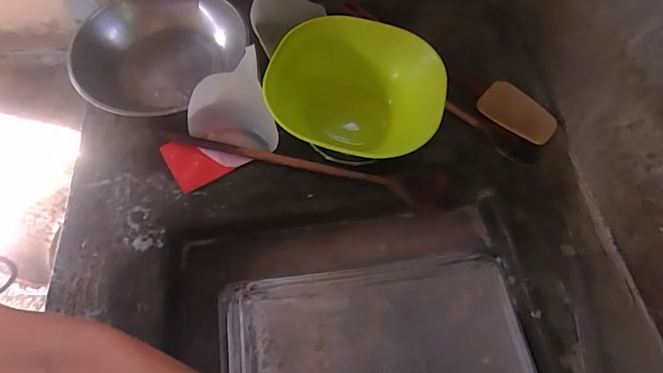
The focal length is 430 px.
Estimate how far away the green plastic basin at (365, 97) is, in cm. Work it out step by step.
Edge pixels: (261, 84), (446, 84)
Actual size ~ 27.2 cm
Size in pixels = 446 - 261 = 185 px
Depth = focal length * actual size / size in pixels = 430 * 27.2 / 185 = 63.2 cm
